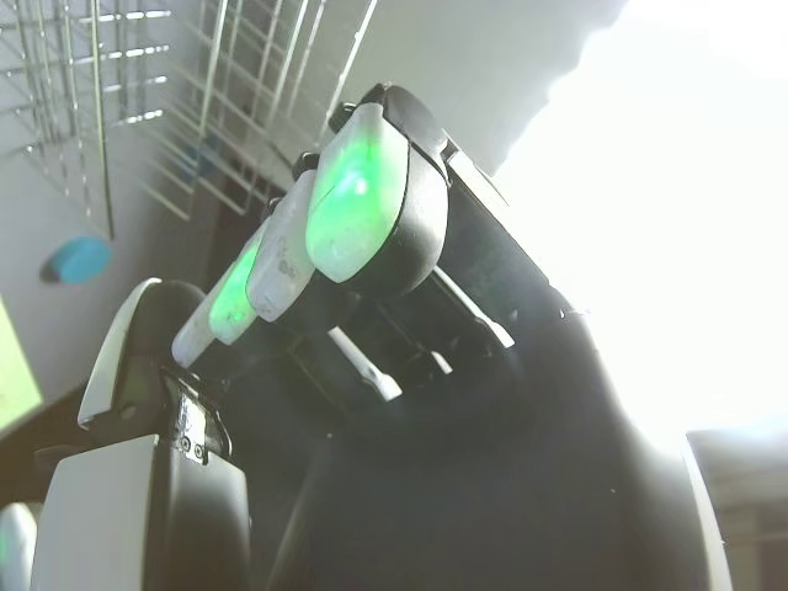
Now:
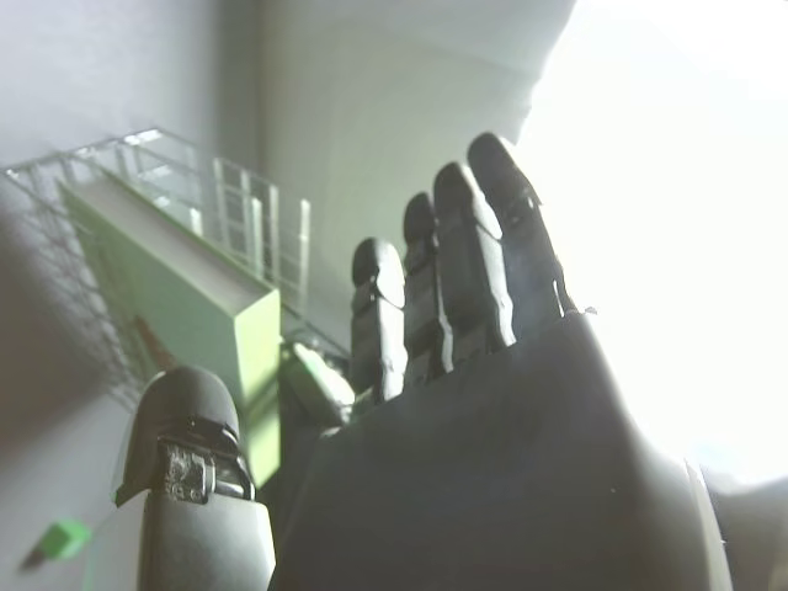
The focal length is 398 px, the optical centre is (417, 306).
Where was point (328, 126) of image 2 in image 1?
out of view
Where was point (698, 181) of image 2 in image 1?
out of view
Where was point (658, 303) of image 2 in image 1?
[691, 244]
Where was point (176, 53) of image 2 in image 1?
out of view
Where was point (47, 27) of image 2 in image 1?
out of view
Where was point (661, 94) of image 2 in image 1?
out of view
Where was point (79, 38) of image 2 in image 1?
out of view
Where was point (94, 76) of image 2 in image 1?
out of view
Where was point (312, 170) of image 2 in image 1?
out of view
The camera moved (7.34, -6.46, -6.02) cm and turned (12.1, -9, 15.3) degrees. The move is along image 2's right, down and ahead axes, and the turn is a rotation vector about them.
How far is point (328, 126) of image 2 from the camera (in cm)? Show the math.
Match in image 1: out of view, so can't triangulate
Depth by eye ≈ 42.5 cm
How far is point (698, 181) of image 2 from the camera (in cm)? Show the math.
Match in image 1: out of view, so can't triangulate
Depth by eye ≈ 37.1 cm
